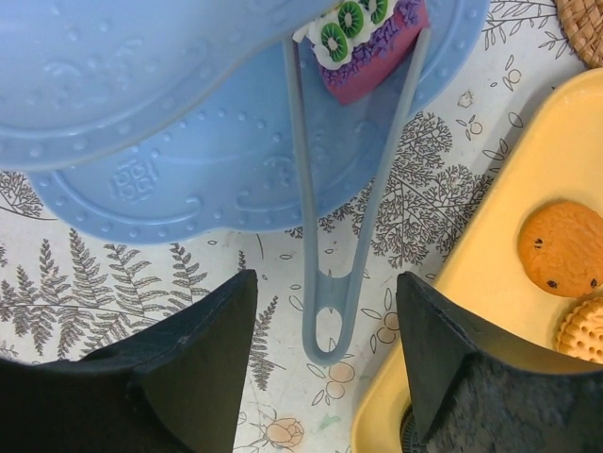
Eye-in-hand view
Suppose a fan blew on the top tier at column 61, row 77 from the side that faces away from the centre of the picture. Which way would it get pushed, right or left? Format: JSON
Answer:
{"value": "right"}
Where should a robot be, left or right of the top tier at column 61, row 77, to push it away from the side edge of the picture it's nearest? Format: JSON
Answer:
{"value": "left"}
